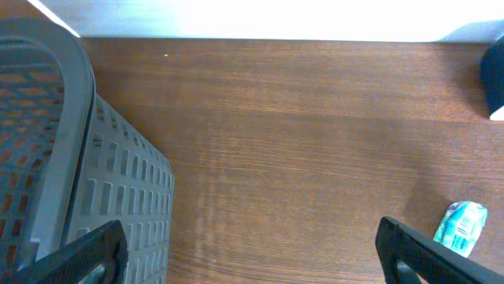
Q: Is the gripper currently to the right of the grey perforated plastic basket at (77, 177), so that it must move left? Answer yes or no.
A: yes
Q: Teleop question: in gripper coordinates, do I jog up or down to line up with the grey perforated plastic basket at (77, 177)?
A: It's down in the gripper's frame.
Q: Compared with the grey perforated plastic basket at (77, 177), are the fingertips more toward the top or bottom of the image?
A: The fingertips are closer to the bottom edge than the grey perforated plastic basket at (77, 177).
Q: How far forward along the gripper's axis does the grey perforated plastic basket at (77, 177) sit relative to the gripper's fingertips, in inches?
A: Estimated 2.7 inches.
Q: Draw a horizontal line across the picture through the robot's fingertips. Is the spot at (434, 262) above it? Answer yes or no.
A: No.
